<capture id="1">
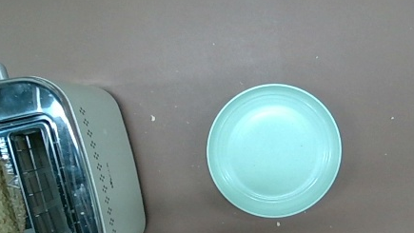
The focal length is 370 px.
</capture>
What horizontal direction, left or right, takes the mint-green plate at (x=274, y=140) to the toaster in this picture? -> Left
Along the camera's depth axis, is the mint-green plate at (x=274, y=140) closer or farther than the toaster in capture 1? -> Farther
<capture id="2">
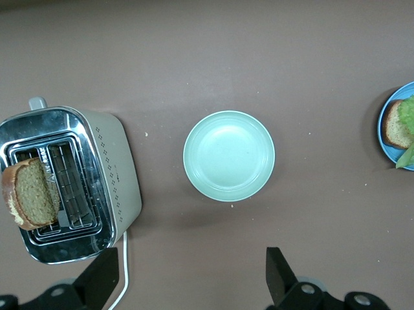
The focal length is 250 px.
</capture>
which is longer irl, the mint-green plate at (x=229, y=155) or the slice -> The mint-green plate
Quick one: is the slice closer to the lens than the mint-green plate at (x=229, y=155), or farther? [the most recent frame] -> Closer
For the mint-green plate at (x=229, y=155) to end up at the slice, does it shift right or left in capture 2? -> Left
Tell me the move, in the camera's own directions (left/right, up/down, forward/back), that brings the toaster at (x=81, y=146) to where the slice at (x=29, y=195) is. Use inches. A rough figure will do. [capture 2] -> Left: 3 inches, down: 3 inches, back: 1 inch
